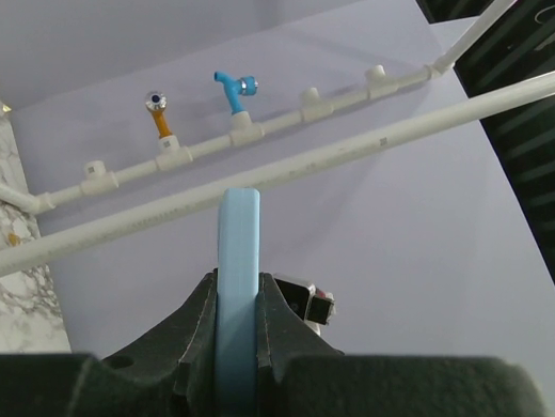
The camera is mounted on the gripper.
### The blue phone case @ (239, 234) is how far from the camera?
I'd say 127 mm.

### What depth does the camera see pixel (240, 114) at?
Roughly 827 mm.

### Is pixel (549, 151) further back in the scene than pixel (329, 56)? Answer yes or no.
Yes.

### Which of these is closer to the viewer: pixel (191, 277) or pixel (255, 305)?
Pixel (255, 305) is closer.

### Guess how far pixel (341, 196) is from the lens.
Around 876 mm.

